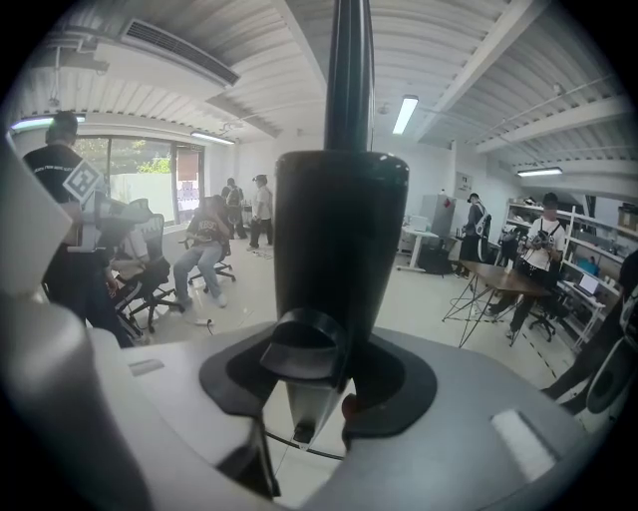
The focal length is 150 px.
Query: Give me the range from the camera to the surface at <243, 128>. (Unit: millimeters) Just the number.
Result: 2875
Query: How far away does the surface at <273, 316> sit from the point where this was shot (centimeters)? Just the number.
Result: 136.0
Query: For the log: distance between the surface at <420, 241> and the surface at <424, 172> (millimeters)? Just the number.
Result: 1703
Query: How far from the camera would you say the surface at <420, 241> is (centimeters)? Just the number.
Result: 231.3
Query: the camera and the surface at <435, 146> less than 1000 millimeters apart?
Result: No.
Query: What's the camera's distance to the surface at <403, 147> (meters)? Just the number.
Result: 2.697
